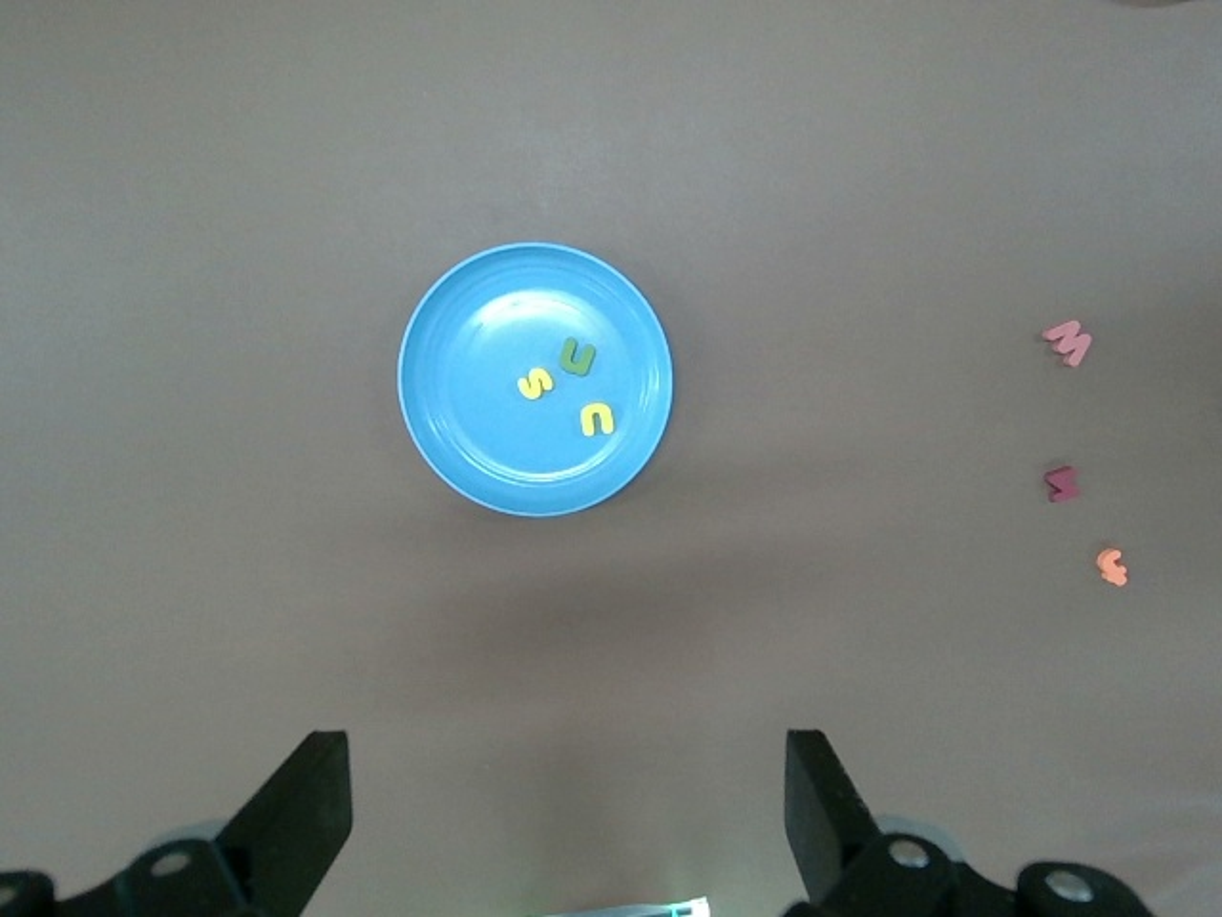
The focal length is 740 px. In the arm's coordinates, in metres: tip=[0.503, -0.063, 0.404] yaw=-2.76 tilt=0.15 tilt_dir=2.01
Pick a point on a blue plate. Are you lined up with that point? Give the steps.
Blue plate: at (537, 354)
Spot straight below the gripper: (597, 425)
Gap right in the image: about -0.043 m
Gap up in the image: about 0.054 m
Image right, in the arm's axes = (cos(yaw), sin(yaw)) = (cos(-2.76), sin(-2.76)) = (-0.928, -0.372)
Image up, in the arm's axes = (-sin(yaw), cos(yaw)) = (0.372, -0.928)
Move = gap right * image right + gap up * image up = -0.043 * (-0.928, -0.372) + 0.054 * (0.372, -0.928) = (0.060, -0.034) m
New position = tip + move = (0.503, -0.063) + (0.060, -0.034) = (0.563, -0.097) m
Length of the move = sqrt(0.060^2 + (-0.034)^2) = 0.069 m
Lined up (within 0.02 m)? 0.069 >= 0.02, so no
